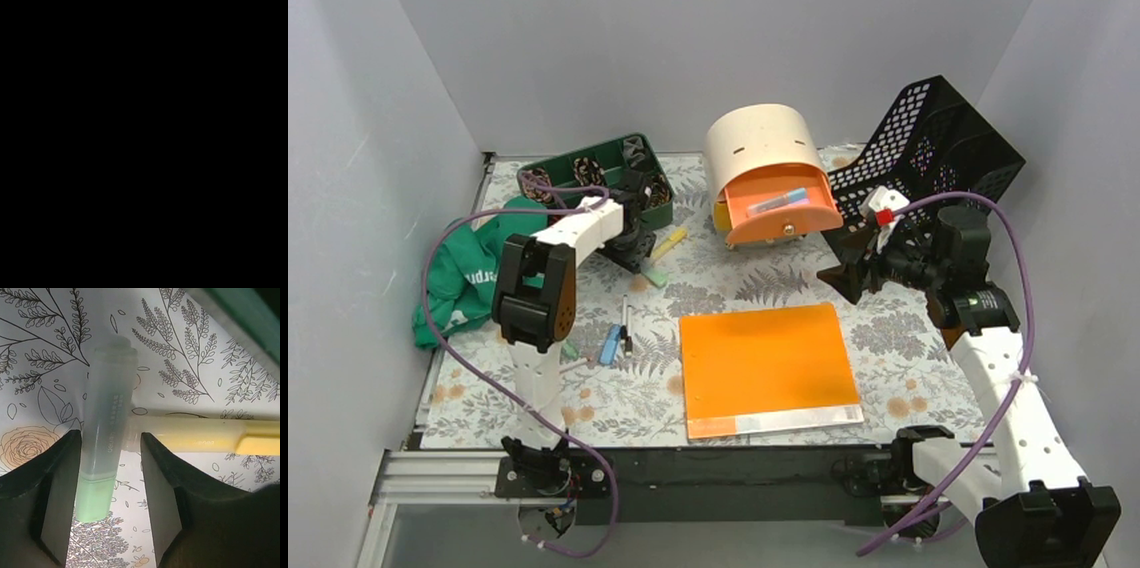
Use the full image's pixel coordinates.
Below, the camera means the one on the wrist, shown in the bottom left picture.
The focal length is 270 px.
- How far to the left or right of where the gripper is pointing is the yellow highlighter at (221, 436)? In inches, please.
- Just about 2.7 in to the right.
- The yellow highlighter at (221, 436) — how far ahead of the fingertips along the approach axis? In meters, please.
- About 0.010 m along the axis.
